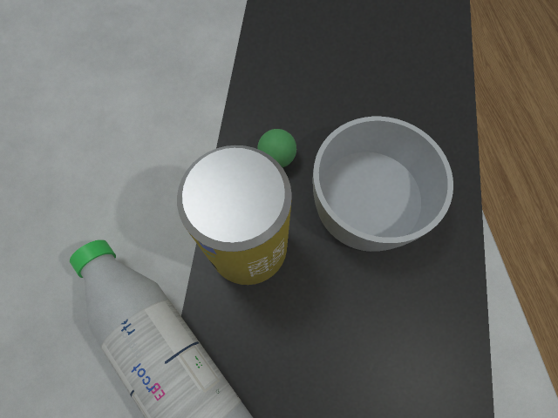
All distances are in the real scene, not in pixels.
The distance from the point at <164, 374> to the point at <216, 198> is 12 cm.
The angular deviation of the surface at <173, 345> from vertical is 53 deg.
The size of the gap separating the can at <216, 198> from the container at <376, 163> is 3 cm.
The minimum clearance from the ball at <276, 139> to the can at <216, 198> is 4 cm.
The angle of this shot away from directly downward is 20 deg.
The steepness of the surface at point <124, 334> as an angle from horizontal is 8 deg.
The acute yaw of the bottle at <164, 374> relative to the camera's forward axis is 40 deg.
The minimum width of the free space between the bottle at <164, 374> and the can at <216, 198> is 4 cm.
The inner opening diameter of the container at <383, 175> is 10 cm.
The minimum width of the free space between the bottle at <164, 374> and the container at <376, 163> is 13 cm.
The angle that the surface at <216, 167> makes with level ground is 0 deg.
